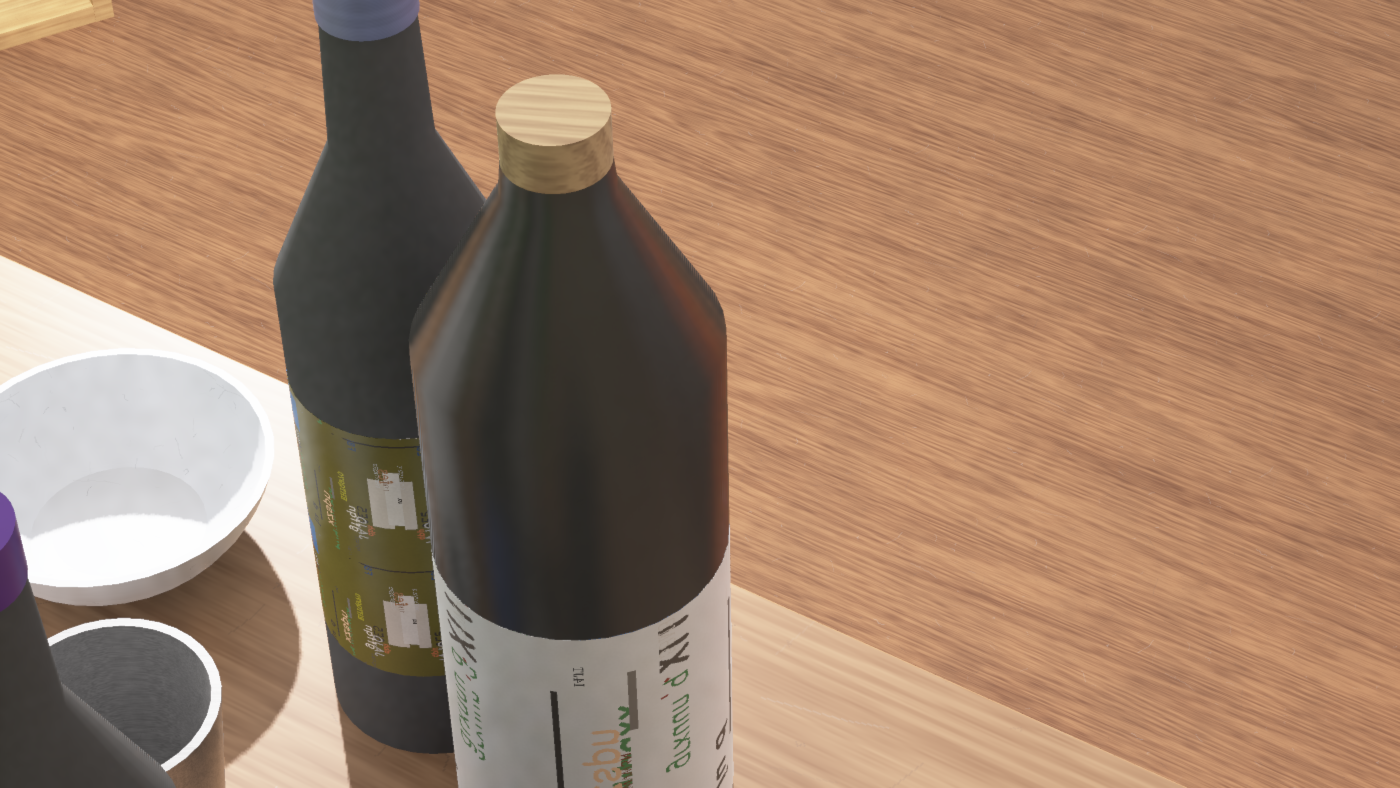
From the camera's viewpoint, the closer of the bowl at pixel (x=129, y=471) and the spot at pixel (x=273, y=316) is the bowl at pixel (x=129, y=471).
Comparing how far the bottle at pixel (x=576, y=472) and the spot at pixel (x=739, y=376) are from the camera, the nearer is the bottle at pixel (x=576, y=472).
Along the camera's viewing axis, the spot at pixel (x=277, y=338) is 2.41 meters out.
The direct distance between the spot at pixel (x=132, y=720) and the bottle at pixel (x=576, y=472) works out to 0.22 meters.
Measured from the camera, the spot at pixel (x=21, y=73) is 2.67 meters away.
